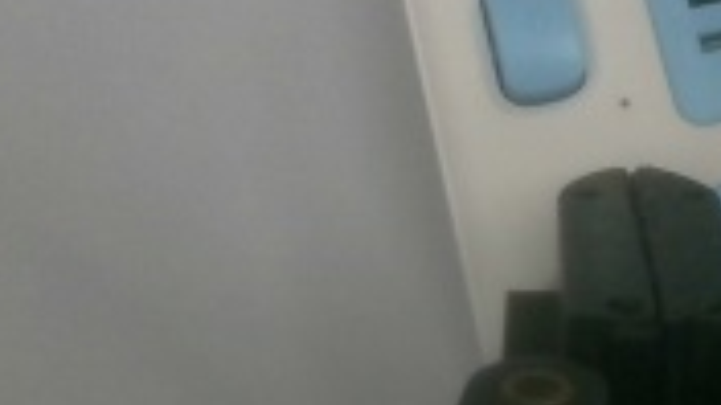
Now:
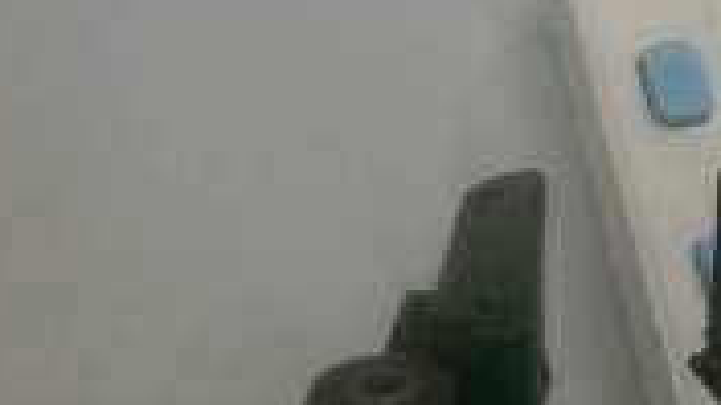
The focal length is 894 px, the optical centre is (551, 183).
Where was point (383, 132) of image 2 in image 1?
[157, 80]
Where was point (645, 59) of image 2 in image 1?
out of view
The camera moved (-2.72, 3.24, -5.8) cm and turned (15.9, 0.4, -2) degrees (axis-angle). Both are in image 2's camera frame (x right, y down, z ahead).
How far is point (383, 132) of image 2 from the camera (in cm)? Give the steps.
In image 1: (157, 80)
Lens distortion: small
Corrected for the turn = (157, 80) rotated by (-15.9, -0.4, 2) degrees = (147, 316)
Shift in x = 147 - 383 = -236 px
Pixels from centre = 147 - 551 = -404 px
Depth = (focal length * move right - pixels from centre * move ahead) / shift = (894 * (-2.72) - (-404) * (-5.8)) / (-236) = (-2431.68 - 2343.2) / (-236) = -4774.88 / (-236) = 20.2 cm
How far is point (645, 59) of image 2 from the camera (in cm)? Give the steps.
In image 1: out of view, so can't triangulate
Depth: about 17.7 cm
